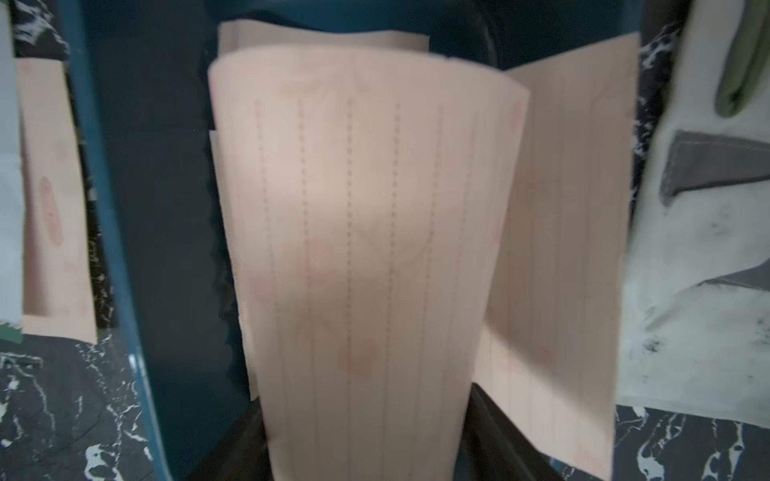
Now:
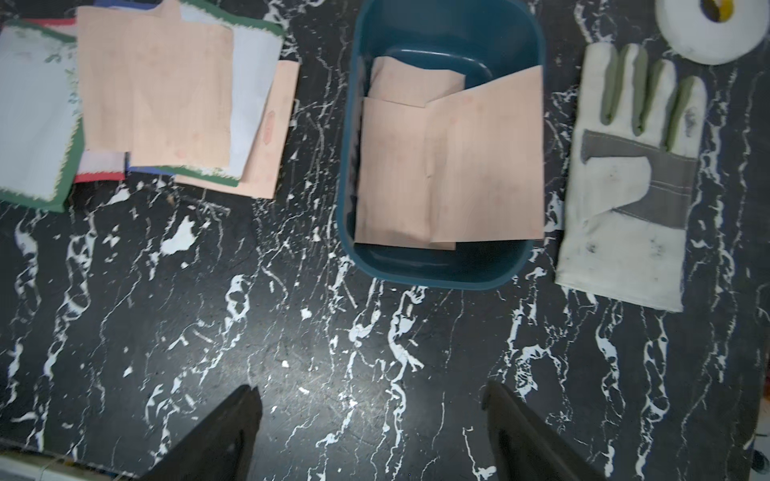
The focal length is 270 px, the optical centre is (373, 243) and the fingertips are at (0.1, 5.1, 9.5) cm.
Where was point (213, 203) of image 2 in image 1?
[9, 351]
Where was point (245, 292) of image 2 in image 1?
[112, 465]
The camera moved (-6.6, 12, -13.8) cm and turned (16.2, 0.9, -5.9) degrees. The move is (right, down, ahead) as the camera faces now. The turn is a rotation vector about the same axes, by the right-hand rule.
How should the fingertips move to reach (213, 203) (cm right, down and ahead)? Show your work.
Match in image 1: (9, 351)
Lens distortion: small
With the camera's turn undone = (9, 351) rotated by (-16.2, -0.9, 5.9) degrees = (-77, 409)
Disparity in x = -77 - 213 = -290 px
Pixels from centre = -77 - 373 = -450 px
Depth = (focal length * move right - pixels from centre * move ahead) / disparity = (270 * (-6.6) - (-450) * (-13.8)) / (-290) = (-1782 - 6210) / (-290) = -7992 / (-290) = 27.6 cm
Right of the camera: about -16.4 cm
Down from the camera: about -3.9 cm
From the fingertips = (right, down, depth) - fingertips = (-16.4, -3.9, 27.6) - (0.1, 5.1, 9.5) = (-16.5, -9.0, 18.1) cm
Between the fingers? no
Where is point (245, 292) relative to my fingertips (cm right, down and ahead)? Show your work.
Match in image 1: (112, 465)
Lens distortion: small
With the camera's turn undone = (112, 465) rotated by (-16.2, -0.9, 5.9) degrees = (-24, 599)
Disparity in y = 599 - 292 = 307 px
Pixels from centre = 599 - 243 = 356 px
Depth = (focal length * move down - pixels from centre * move ahead) / disparity = (270 * 12 - 356 * (-13.8)) / 307 = (3240 - (-4912.8)) / 307 = 8152.8 / 307 = 26.6 cm
Right of the camera: about -12.6 cm
Down from the camera: about 4.4 cm
From the fingertips = (right, down, depth) - fingertips = (-12.6, 4.4, 26.6) - (0.1, 5.1, 9.5) = (-12.7, -0.7, 17.1) cm
Between the fingers? no
